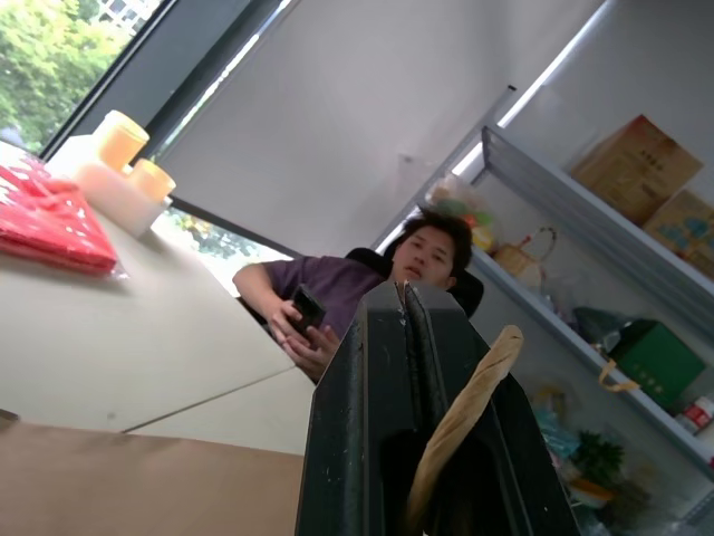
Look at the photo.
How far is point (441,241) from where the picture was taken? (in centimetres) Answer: 115.1
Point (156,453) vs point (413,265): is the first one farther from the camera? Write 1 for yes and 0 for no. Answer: 0
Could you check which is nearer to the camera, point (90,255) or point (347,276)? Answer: point (90,255)
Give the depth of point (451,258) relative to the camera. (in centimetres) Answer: 116.4
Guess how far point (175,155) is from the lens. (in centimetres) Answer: 101.1
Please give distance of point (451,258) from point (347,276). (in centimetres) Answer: 29.2
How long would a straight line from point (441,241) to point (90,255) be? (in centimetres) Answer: 85.5
